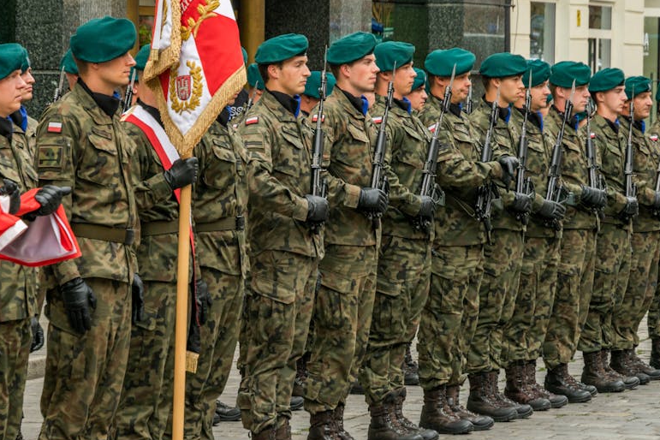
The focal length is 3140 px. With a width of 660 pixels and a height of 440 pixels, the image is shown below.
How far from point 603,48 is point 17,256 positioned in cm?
3528

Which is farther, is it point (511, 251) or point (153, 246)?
point (511, 251)

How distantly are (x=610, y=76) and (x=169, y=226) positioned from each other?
7.58 metres

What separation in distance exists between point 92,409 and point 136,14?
18.8 metres

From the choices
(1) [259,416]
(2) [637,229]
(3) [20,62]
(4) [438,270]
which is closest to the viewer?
(3) [20,62]

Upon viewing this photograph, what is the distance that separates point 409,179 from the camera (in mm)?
16809

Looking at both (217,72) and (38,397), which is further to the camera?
(38,397)

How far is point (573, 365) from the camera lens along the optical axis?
22.0m

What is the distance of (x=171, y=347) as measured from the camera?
13.3 metres

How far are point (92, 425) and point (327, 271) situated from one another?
338 cm

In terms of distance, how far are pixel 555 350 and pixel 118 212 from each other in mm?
7213

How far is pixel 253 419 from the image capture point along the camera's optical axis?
14.6m

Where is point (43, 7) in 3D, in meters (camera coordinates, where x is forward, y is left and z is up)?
(27.95, 2.56, 1.90)

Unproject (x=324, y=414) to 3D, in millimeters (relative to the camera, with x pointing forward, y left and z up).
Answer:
(15527, 30, -962)

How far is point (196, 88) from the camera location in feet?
43.3

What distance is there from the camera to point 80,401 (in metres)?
12.1

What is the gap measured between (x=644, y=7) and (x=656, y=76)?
1188 mm

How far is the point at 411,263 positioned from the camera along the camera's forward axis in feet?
54.1

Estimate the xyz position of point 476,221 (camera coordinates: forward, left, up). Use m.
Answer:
(17.43, -0.81, -0.01)

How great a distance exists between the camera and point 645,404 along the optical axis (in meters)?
19.0

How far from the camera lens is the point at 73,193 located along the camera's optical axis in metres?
12.3

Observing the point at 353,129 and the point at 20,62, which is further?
the point at 353,129

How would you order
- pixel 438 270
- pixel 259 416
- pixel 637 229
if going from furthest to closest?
pixel 637 229 → pixel 438 270 → pixel 259 416
